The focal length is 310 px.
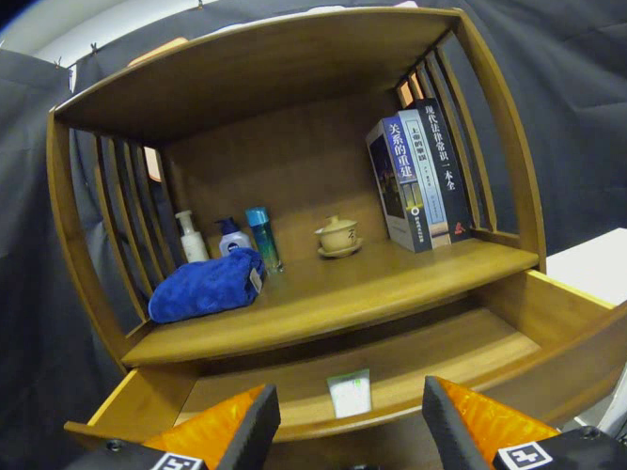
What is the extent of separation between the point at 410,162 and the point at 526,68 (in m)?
1.168

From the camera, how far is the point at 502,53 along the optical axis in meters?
0.947

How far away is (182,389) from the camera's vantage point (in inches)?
15.67

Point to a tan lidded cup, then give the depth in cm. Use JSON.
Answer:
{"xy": [337, 235], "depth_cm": 59.4}

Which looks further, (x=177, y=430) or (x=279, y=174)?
(x=279, y=174)

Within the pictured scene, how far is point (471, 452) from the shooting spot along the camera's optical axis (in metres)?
0.060

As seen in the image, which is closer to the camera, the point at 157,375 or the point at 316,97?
the point at 157,375

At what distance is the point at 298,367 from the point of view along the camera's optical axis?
433mm

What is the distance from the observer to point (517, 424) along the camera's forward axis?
69 millimetres

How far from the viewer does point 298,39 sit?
360 mm

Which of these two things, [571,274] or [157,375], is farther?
[571,274]

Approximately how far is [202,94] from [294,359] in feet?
1.798

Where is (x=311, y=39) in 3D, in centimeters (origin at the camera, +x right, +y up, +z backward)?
(-1.4, 33.6, -37.0)

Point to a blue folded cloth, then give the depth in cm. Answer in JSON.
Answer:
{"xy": [206, 286], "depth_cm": 44.0}

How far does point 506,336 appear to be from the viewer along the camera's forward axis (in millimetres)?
345

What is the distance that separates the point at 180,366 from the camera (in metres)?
0.425

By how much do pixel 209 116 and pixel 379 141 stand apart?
36.2cm

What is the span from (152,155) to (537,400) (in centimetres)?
82.0

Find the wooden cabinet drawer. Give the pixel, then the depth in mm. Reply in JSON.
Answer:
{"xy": [396, 355], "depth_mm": 397}

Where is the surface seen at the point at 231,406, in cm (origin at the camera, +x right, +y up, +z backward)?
(-3.7, -8.2, -10.8)
